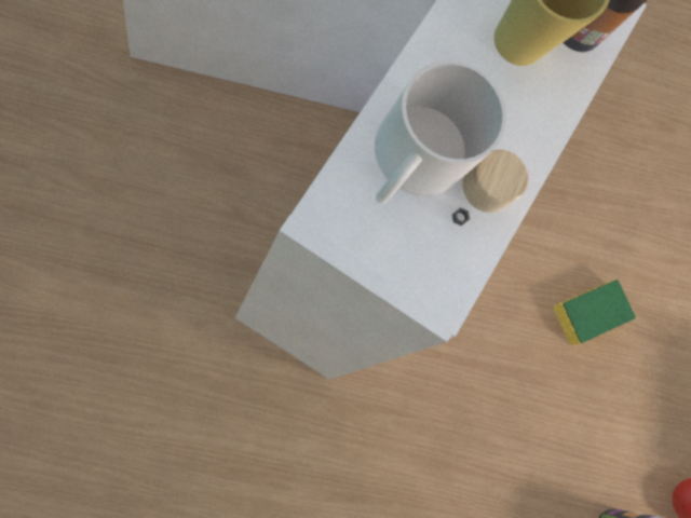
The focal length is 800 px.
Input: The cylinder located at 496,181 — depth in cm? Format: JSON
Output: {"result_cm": 64.9}
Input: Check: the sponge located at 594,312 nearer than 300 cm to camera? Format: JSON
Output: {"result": true}
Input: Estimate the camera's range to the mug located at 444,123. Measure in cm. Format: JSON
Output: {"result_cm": 68.6}
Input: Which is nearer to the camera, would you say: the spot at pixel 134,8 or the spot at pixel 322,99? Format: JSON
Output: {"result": "spot at pixel 134,8"}
